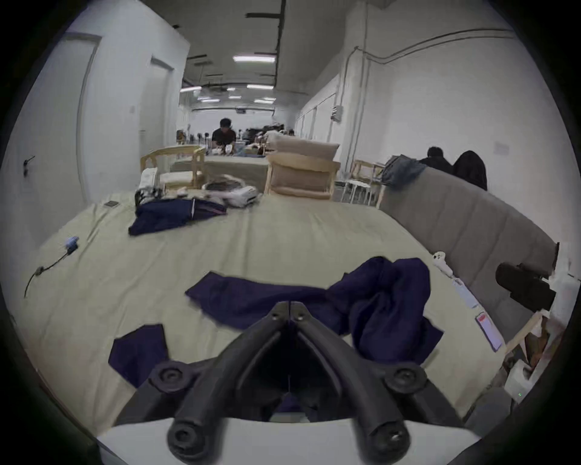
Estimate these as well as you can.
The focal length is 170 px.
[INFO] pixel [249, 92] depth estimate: 220.4 in
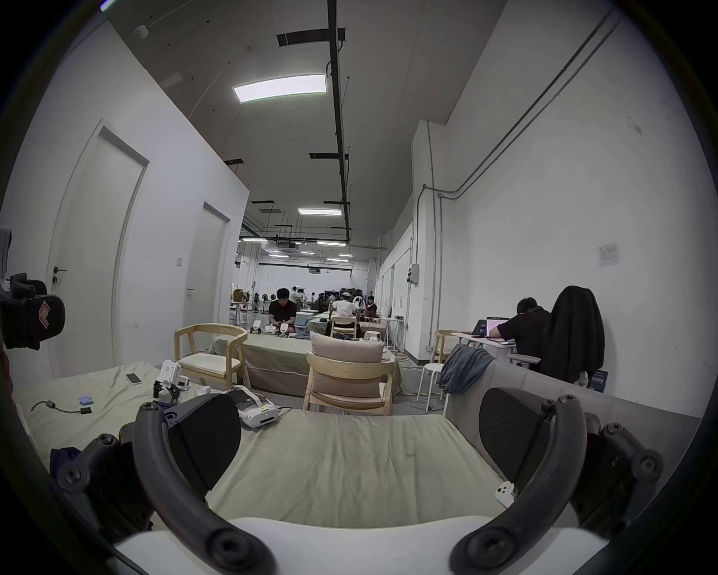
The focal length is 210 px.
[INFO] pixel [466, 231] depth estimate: 133.9 in
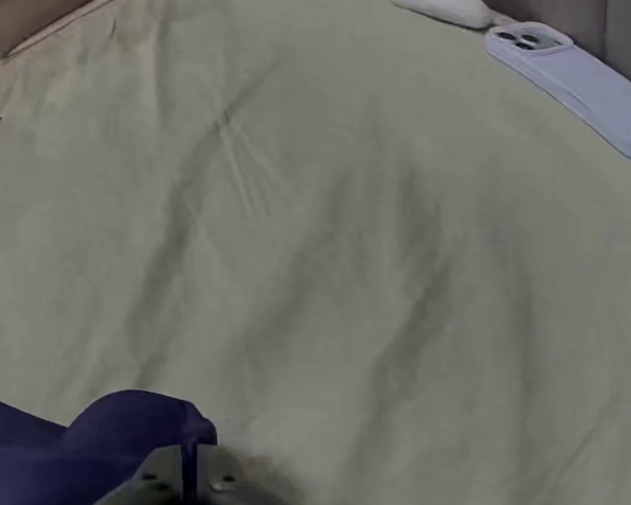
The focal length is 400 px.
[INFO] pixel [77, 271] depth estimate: 8.3 in
